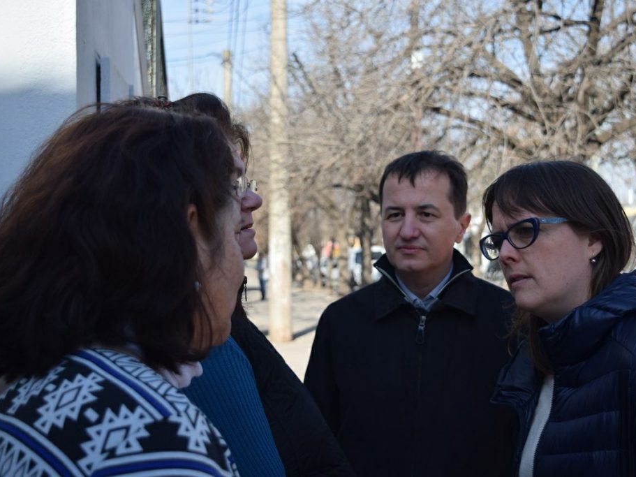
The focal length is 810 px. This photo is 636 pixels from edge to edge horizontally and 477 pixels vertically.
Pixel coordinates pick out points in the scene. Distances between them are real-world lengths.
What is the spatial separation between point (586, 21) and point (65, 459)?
9830 mm

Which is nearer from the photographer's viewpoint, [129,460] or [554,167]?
[129,460]

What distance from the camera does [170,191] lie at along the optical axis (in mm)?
1316

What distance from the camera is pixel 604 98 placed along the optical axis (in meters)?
9.81

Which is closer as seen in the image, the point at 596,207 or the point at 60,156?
the point at 60,156

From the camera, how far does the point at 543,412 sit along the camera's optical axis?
2.45m

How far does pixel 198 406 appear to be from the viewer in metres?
1.72

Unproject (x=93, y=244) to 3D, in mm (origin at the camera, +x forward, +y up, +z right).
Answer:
(1271, -10, -351)

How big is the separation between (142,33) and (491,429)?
22.0 feet

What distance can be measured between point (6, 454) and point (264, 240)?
37.3m

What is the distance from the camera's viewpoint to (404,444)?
3.03m

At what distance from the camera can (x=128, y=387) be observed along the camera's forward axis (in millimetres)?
1136

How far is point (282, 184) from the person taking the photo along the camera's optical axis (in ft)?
43.6

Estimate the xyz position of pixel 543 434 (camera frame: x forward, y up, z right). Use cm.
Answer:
(232, -57, 65)

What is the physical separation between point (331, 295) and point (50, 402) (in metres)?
31.7

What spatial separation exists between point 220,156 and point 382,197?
2.22 m

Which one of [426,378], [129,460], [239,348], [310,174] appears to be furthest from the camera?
[310,174]

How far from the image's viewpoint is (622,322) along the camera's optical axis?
7.23 ft

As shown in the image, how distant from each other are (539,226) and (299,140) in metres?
10.1

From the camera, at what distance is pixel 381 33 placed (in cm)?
1008

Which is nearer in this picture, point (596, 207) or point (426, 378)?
point (596, 207)

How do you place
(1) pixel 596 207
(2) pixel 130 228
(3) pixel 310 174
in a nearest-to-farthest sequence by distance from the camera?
1. (2) pixel 130 228
2. (1) pixel 596 207
3. (3) pixel 310 174

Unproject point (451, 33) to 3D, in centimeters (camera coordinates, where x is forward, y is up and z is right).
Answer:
(979, 249, 162)
